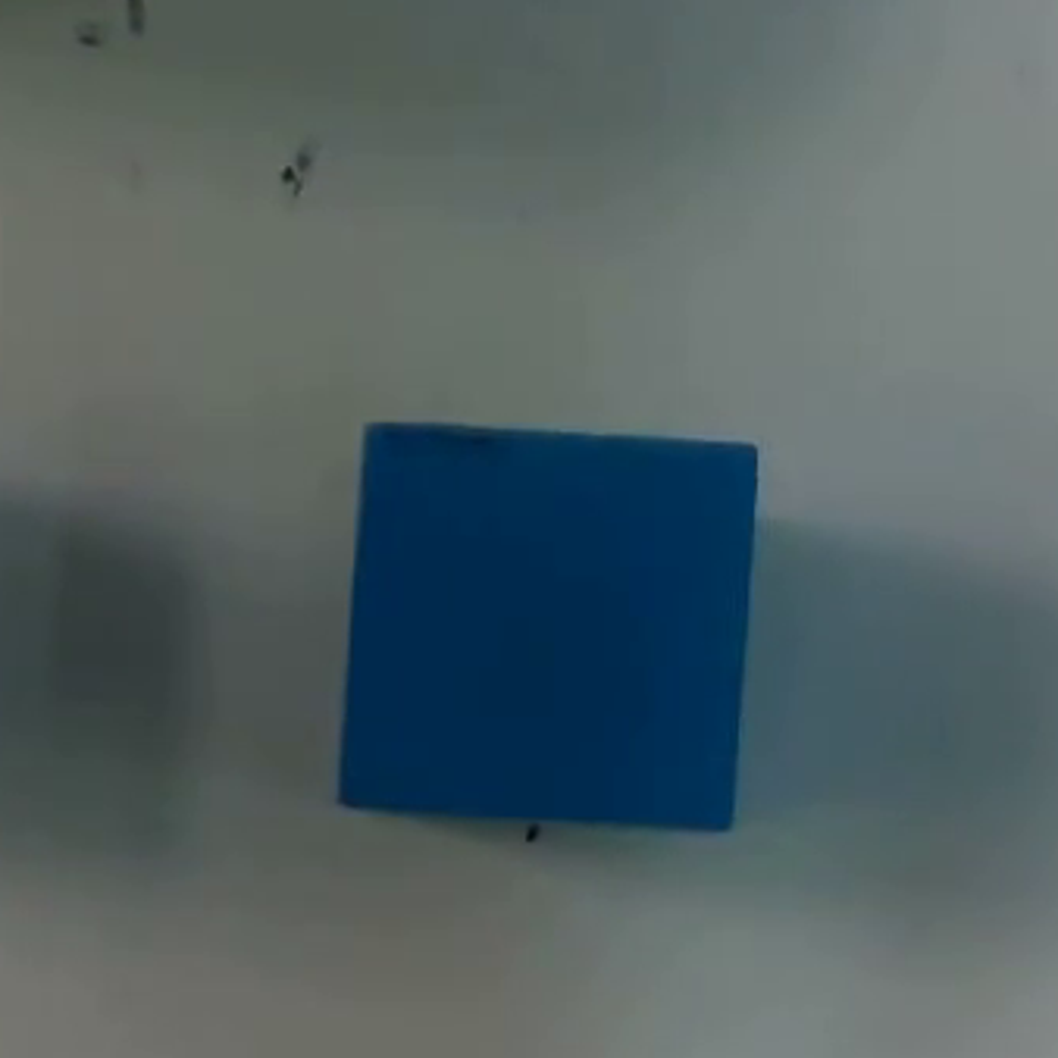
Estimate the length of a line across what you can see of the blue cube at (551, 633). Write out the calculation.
Real size ≈ 4.9 cm
Edge pixels: (352, 619), (745, 648)
Apparent size = √((745 - 352)² + (648 - 619)²) = 394 px
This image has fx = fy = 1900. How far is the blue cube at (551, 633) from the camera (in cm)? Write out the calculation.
Distance from the camera = focal length × real size / apparent size = 1900 × 4.9 / 394 = 23.6 cm
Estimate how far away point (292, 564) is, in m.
0.292
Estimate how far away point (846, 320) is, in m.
0.290
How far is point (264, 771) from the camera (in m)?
0.291
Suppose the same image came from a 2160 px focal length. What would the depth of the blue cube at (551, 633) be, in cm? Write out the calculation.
Distance from the camera = focal length × real size / apparent size = 2160 × 4.9 / 394 = 26.9 cm
